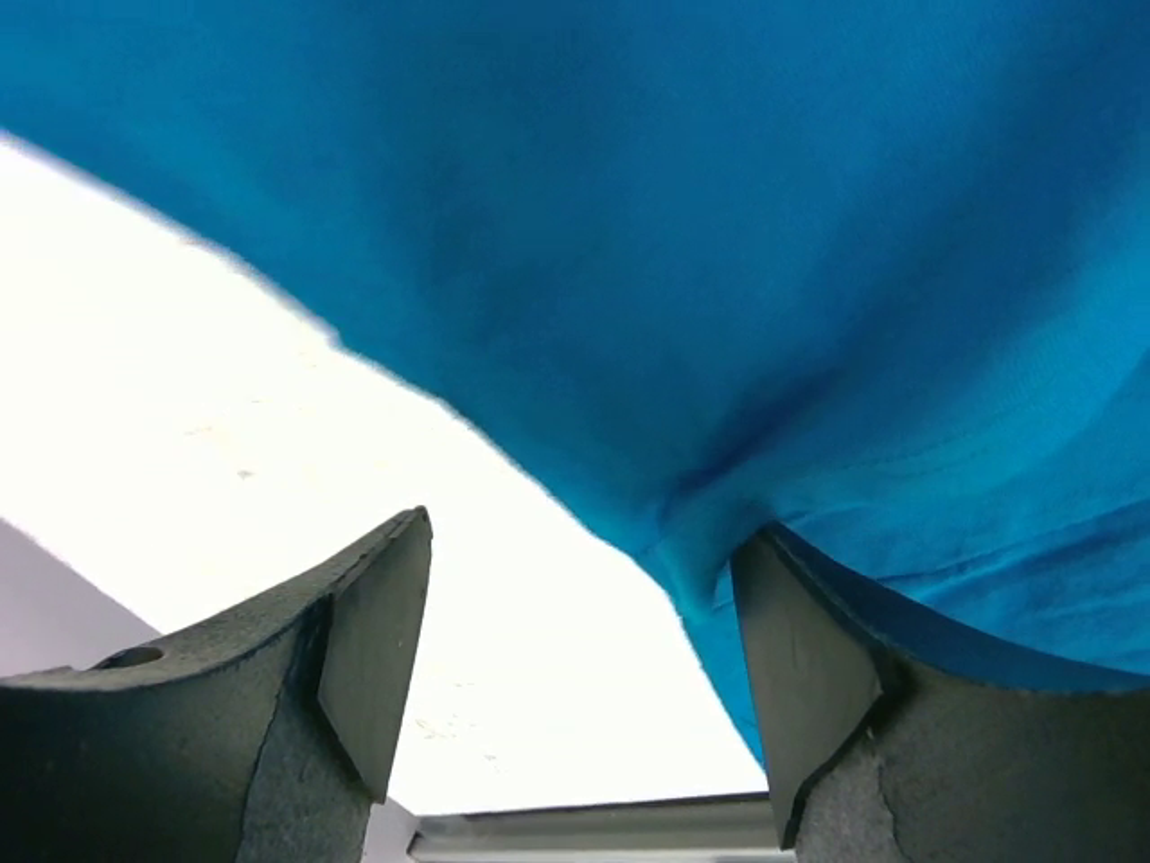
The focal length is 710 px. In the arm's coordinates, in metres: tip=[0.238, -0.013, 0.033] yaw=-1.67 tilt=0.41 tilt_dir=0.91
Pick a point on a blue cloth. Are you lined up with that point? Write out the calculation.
Blue cloth: pixel (719, 270)
Going straight down, the gripper lands at: (589, 499)
Offset right in the picture ~ 0.022 m
Offset up in the picture ~ 0.054 m
Picture right, in the arm's axes = (cos(yaw), sin(yaw)) = (cos(-1.67), sin(-1.67)) = (-0.099, -0.995)
Picture up, in the arm's axes = (-sin(yaw), cos(yaw)) = (0.995, -0.099)
Move = offset right * picture right + offset up * picture up = 0.022 * (-0.099, -0.995) + 0.054 * (0.995, -0.099) = (0.052, -0.027) m
Goal = tip + move = (0.238, -0.013) + (0.052, -0.027) = (0.290, -0.040) m
Length of the move = sqrt(0.052**2 + (-0.027)**2) = 0.059 m
Lined up (within 0.02 m)? 0.059 >= 0.02, so no
